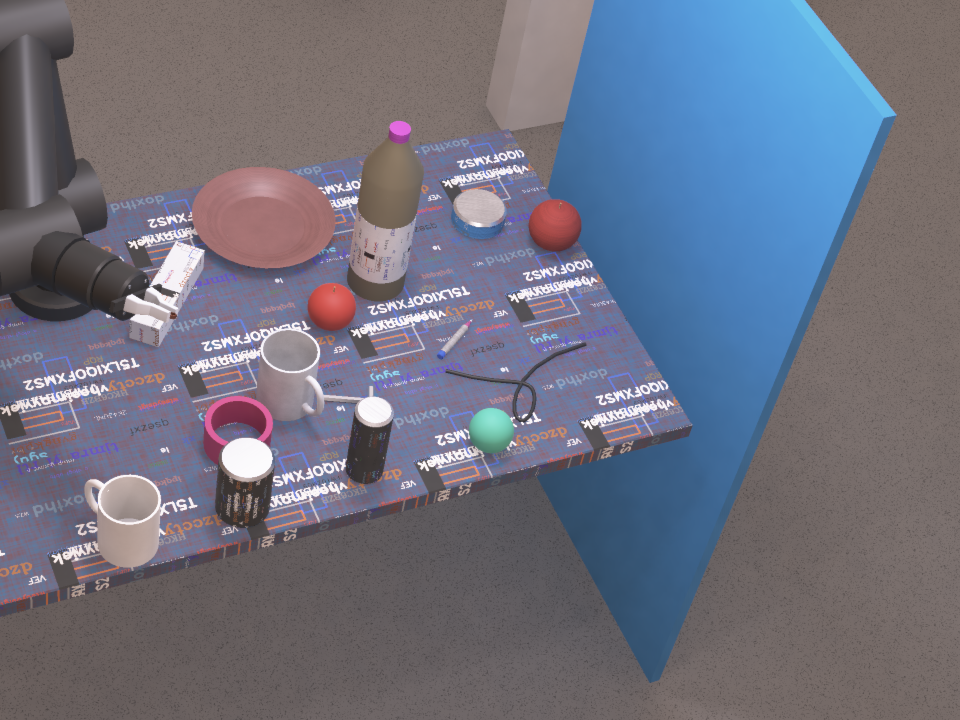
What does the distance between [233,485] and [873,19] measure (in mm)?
2879

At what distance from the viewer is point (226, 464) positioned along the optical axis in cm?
247.1

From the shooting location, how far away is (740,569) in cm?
359.2

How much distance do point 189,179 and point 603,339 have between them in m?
1.476

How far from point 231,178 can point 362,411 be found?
595 mm

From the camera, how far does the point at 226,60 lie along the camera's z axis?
4328 mm

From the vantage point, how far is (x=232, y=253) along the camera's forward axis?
9.366 feet

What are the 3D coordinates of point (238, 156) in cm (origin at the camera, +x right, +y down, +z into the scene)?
(-52.7, -44.4, 412.6)

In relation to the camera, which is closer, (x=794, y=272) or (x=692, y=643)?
(x=794, y=272)

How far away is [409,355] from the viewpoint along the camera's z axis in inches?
109.96

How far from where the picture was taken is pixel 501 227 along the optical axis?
2.980 m

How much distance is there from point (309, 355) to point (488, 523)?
0.988 m

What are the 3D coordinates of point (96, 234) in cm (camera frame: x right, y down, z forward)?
(-57.9, -19.0, 285.7)

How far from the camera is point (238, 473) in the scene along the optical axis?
97.02 inches

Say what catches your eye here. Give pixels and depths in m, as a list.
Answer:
- hex key (348, 399): 2.709 m
- box (174, 291): 2.751 m

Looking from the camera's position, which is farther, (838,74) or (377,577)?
(377,577)

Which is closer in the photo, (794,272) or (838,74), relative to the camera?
(838,74)

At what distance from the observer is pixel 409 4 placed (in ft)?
14.978
